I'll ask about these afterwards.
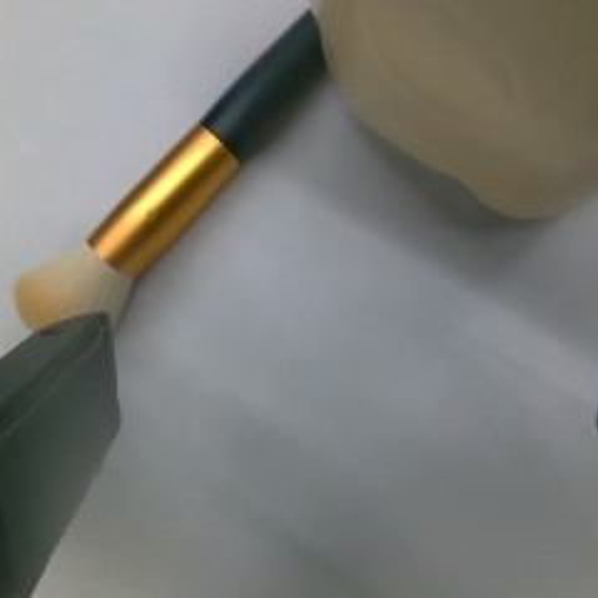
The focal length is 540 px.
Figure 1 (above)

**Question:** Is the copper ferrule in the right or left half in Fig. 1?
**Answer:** left

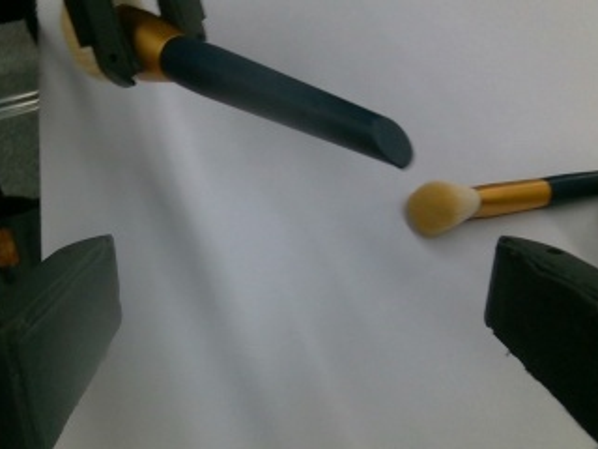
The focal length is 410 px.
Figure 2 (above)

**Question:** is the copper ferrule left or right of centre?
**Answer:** right

